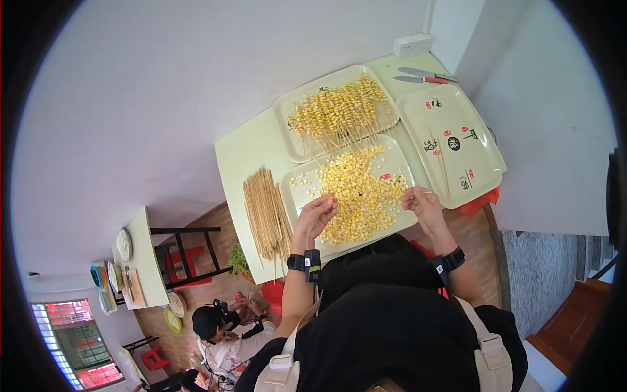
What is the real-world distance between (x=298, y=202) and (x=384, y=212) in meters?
0.26

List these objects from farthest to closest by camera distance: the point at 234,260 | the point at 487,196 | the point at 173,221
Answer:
the point at 234,260 > the point at 173,221 > the point at 487,196

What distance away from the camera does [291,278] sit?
418 millimetres

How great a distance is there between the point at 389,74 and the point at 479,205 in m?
0.82

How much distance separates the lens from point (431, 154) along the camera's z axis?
20.89 inches

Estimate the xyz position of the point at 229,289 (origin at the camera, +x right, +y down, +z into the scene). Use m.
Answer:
(-0.749, 0.762, 1.464)

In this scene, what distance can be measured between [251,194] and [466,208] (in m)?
1.05

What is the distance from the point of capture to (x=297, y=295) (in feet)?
1.29

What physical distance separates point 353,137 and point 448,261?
1.399 ft

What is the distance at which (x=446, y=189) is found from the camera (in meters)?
0.51

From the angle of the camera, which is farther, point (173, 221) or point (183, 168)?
point (173, 221)

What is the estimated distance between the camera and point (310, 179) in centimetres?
61.6

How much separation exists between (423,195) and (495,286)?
122.7 centimetres

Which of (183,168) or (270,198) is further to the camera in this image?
(183,168)

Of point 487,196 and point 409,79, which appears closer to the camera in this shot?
point 409,79

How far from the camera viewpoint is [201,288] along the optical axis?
1543mm

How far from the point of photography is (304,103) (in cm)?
63.3

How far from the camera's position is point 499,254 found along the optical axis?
0.84 meters

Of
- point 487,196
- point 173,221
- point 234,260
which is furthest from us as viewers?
point 234,260

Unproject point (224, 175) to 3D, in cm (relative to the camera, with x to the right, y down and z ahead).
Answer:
(-35.7, -9.1, 70.6)

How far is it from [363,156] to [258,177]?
34.7 centimetres

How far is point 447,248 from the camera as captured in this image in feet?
1.18

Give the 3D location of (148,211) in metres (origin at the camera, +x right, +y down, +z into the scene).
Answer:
(-1.045, 0.075, 0.912)
